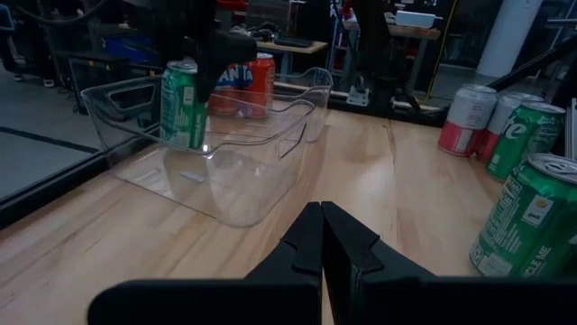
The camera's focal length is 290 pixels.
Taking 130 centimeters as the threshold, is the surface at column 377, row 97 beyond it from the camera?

no

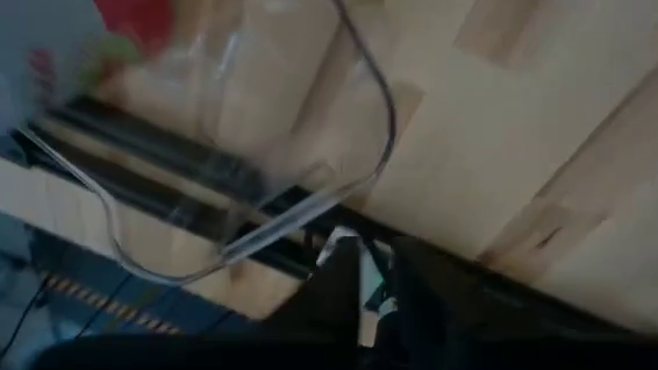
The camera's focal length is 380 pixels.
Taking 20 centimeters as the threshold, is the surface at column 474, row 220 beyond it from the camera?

yes

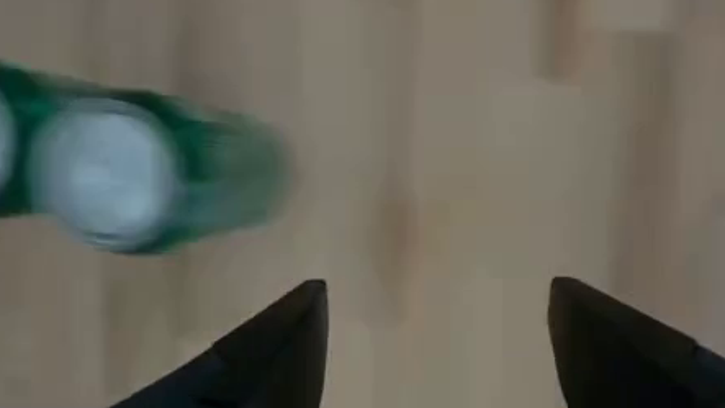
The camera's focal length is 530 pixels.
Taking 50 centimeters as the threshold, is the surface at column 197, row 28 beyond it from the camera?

no

